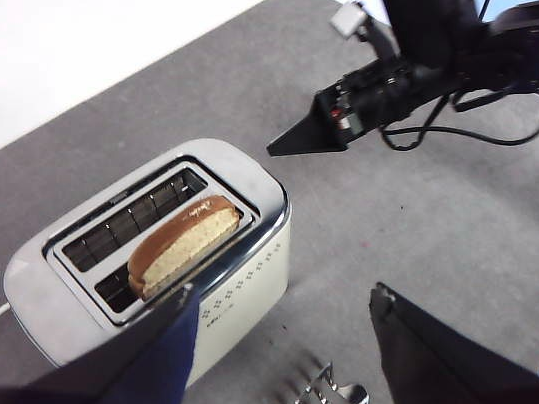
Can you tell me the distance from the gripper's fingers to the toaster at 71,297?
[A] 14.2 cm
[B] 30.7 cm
B
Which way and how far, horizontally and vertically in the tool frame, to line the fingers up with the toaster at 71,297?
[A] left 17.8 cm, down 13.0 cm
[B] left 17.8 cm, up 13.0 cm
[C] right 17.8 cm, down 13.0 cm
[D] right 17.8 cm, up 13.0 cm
A
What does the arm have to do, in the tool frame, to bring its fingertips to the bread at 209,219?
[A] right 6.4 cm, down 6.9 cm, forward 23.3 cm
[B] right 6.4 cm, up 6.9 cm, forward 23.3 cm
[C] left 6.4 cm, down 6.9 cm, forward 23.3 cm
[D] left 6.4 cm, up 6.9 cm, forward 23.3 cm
C
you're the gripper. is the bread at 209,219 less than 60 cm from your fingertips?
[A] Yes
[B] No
A
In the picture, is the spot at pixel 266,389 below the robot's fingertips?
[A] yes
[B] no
A
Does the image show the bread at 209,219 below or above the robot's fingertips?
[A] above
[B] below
A
